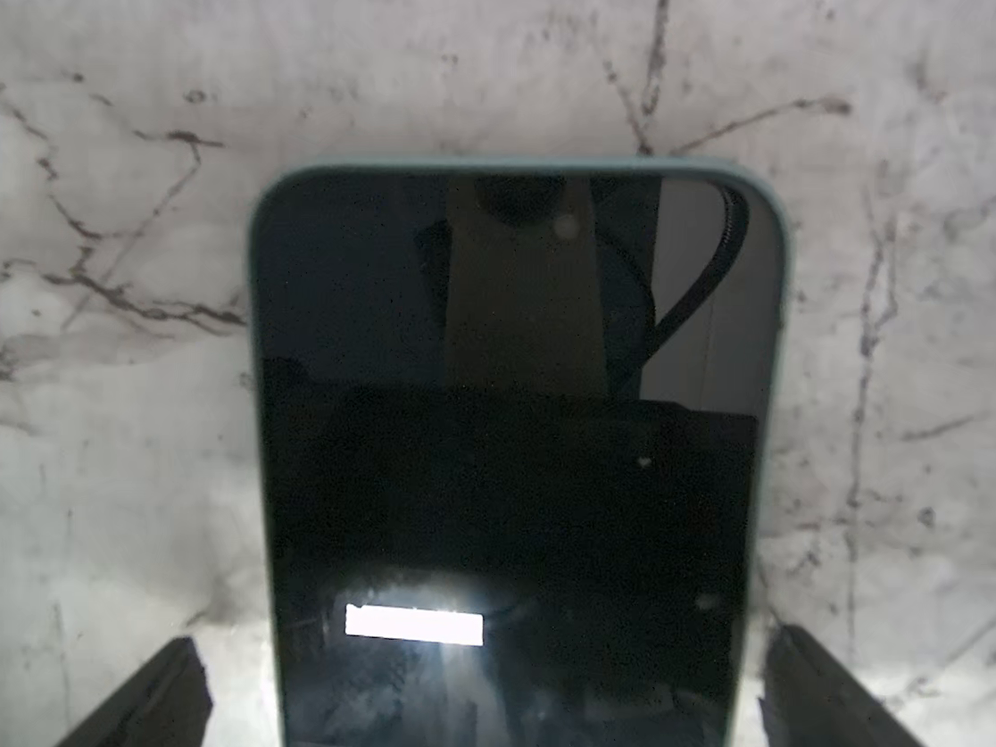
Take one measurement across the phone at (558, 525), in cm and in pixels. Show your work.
Actual size ~ 7.0 cm
Opposite edges: (265, 525), (753, 525)
Size in the image = 753 - 265 = 488 px
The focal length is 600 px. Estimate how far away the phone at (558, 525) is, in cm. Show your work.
Depth = focal length * actual size / size in the image = 600 * 7.0 / 488 = 8.6 cm
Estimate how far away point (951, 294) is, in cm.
8.3
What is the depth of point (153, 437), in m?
0.10
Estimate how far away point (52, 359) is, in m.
0.10
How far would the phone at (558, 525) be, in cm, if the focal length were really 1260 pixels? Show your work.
Depth = focal length * actual size / size in the image = 1260 * 7.0 / 488 = 18.1 cm
